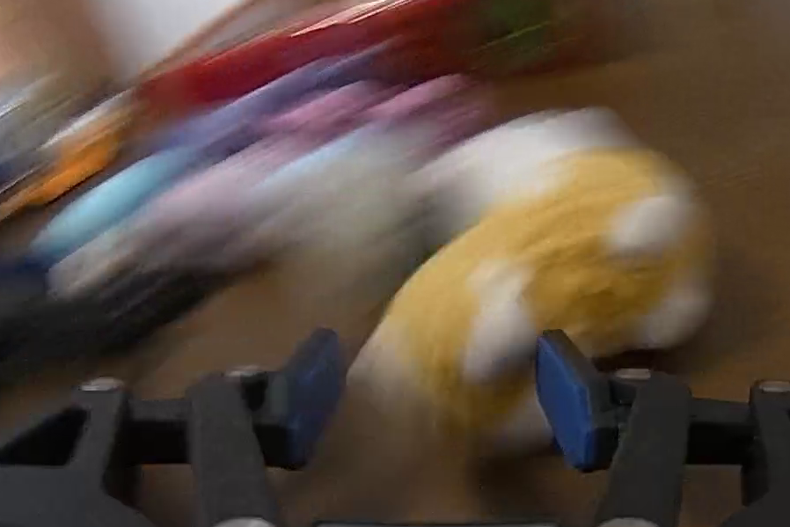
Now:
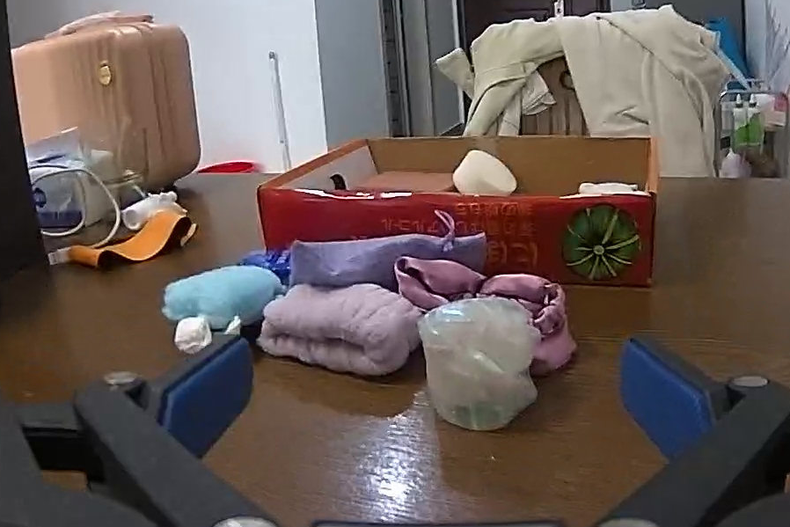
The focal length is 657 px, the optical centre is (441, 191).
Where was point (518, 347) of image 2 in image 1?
[391, 193]
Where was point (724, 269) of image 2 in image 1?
[694, 23]
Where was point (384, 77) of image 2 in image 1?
out of view
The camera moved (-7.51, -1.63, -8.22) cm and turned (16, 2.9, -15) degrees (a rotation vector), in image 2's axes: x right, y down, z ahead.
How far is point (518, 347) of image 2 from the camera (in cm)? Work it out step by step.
Same point in image 1: (391, 193)
Lens distortion: small
With the camera's turn undone = (391, 193) rotated by (-16, -2.9, 15) degrees = (332, 361)
Parallax in x = 332 - 518 = -186 px
Pixels from centre = 332 - 441 = -109 px
Depth = (focal length * move right - pixels from centre * move ahead) / parallax = (657 * (-7.51) - (-109) * (-8.22)) / (-186) = (-4934.07 - 895.98) / (-186) = -5830.05 / (-186) = 31.3 cm
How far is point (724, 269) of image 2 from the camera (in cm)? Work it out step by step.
Same point in image 1: (694, 23)
Lens distortion: too large to triangulate
Estimated depth ≈ 47.4 cm
